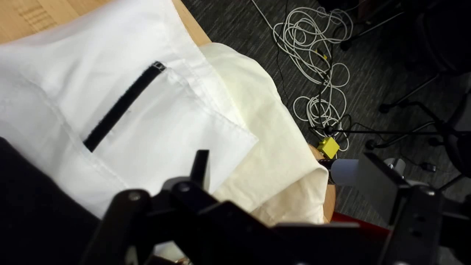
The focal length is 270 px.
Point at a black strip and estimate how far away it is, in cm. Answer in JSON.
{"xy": [123, 106], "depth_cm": 22.1}
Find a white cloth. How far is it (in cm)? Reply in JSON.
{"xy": [165, 129], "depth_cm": 24.4}
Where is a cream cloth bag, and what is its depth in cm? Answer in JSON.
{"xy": [258, 110], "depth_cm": 33.5}
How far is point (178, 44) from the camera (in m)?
0.345
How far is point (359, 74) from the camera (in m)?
1.794
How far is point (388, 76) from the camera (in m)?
1.913
